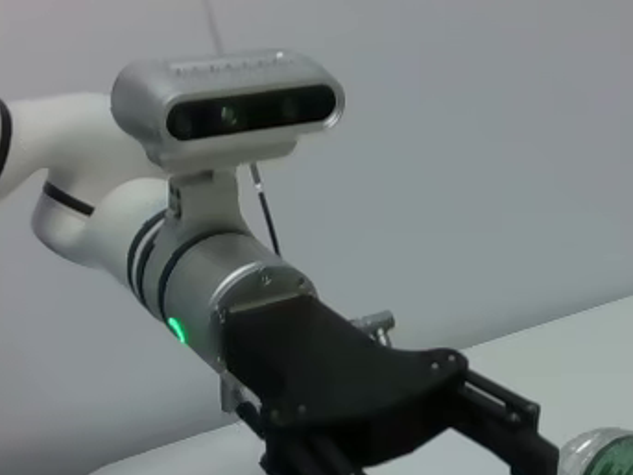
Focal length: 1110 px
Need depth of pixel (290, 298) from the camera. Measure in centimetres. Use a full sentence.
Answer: The estimated depth of pixel (290, 298) from the camera is 45.8 cm.
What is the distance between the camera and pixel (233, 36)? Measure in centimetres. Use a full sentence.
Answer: The camera is separated from pixel (233, 36) by 83.6 cm.
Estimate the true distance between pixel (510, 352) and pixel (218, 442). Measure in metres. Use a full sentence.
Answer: Between pixel (510, 352) and pixel (218, 442), the distance is 0.227 m.
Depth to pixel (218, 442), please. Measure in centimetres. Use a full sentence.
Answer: The camera is separated from pixel (218, 442) by 80.6 cm.
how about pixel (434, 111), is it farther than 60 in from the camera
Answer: no
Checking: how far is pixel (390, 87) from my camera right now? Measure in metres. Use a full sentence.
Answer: The camera is separated from pixel (390, 87) by 0.861 m.
